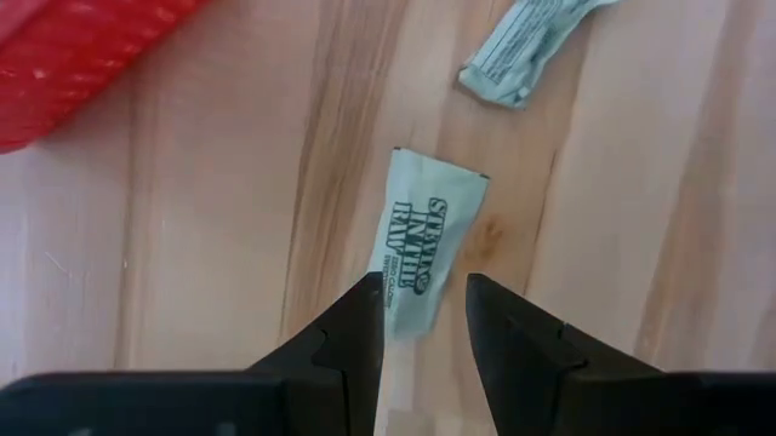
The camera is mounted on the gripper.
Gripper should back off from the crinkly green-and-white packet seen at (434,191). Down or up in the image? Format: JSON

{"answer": "down"}

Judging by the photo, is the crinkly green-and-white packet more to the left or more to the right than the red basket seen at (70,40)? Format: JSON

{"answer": "right"}

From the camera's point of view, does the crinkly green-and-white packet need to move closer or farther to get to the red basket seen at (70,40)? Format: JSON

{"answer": "closer"}

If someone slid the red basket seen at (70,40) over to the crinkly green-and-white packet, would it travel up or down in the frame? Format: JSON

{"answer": "down"}

